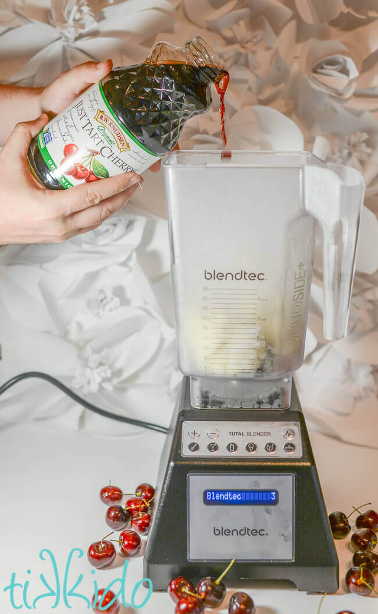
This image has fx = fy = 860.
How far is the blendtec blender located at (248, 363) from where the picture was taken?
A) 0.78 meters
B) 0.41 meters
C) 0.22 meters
A
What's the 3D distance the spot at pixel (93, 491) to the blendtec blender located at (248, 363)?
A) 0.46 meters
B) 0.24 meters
B
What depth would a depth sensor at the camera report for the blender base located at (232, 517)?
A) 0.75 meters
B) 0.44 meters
A
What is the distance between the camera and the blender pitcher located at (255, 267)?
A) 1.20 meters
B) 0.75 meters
B
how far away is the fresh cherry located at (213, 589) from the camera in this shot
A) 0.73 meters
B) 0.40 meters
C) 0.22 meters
A
